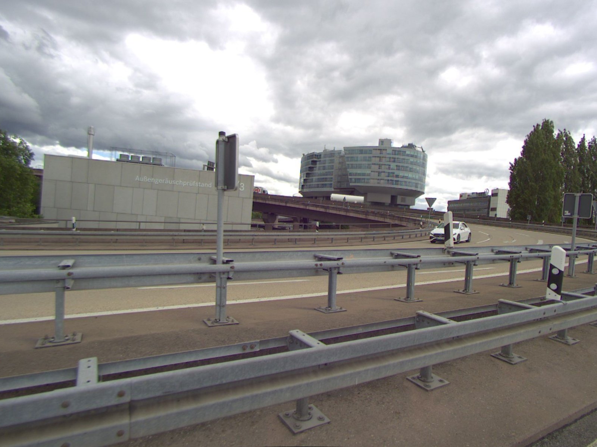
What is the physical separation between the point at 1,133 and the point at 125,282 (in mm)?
54883

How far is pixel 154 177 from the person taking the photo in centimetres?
6323

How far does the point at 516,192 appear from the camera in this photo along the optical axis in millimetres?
53182

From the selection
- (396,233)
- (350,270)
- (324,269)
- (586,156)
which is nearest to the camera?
(324,269)

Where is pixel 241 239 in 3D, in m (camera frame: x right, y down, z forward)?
(-3.09, 0.85, 20.16)

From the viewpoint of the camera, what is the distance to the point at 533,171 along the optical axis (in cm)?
5297

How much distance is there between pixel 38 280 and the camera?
2.91 meters

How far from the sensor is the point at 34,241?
15.4 meters

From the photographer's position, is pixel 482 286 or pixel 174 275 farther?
pixel 482 286

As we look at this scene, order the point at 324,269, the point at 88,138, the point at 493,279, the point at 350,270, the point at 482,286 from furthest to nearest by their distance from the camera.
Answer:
the point at 88,138
the point at 493,279
the point at 482,286
the point at 350,270
the point at 324,269

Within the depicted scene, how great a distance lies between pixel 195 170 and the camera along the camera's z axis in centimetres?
6416

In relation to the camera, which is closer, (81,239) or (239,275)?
(239,275)

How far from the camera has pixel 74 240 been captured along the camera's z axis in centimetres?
1600

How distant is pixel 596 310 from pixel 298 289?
395 centimetres

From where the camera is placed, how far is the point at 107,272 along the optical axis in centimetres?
305

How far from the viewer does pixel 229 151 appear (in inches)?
130

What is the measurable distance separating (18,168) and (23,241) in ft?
126

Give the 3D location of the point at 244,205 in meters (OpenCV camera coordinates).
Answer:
(-9.61, -3.05, 65.51)

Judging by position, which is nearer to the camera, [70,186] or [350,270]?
[350,270]

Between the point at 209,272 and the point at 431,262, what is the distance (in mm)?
3680

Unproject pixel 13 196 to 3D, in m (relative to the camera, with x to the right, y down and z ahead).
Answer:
(-36.80, -3.31, 48.13)

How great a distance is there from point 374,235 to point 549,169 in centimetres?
4183

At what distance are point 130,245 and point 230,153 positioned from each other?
14.5 metres
